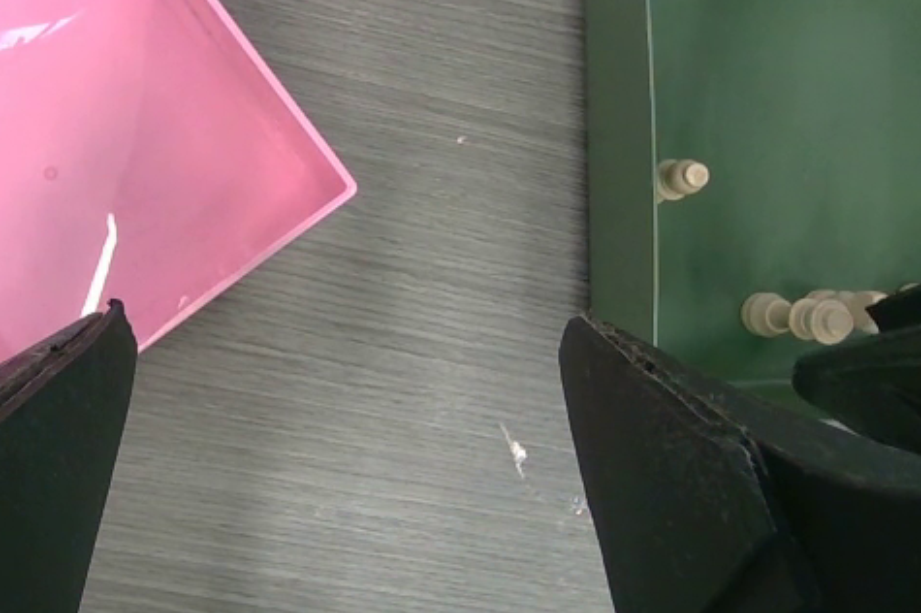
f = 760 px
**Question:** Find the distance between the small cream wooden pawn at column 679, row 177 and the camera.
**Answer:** about 27.2 cm

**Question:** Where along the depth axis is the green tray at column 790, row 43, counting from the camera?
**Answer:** about 31.5 cm

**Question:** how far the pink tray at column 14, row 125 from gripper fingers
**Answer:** about 19.7 cm

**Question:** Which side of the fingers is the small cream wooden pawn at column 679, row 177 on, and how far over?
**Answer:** 11.6 cm to the right

